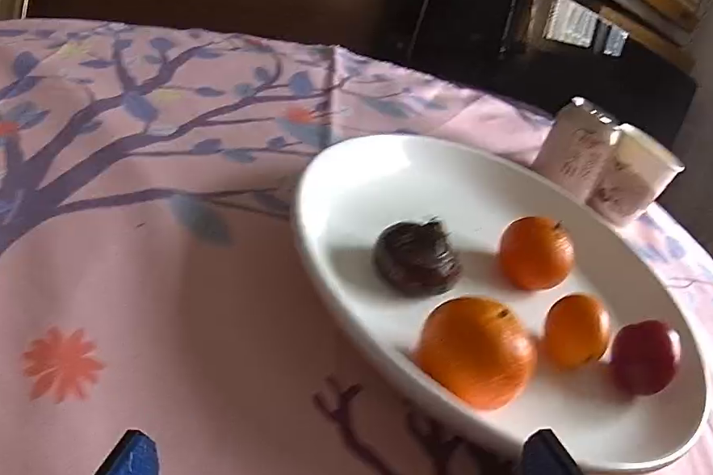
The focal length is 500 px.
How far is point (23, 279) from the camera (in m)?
0.18
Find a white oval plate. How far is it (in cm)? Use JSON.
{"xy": [373, 182], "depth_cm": 29.2}
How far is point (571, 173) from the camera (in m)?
0.40
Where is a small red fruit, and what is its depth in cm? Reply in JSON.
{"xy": [647, 350], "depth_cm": 22.2}
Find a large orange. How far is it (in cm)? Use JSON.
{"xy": [476, 346], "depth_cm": 17.4}
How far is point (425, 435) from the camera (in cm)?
19.3
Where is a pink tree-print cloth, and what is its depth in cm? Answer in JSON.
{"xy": [23, 245], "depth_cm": 19.7}
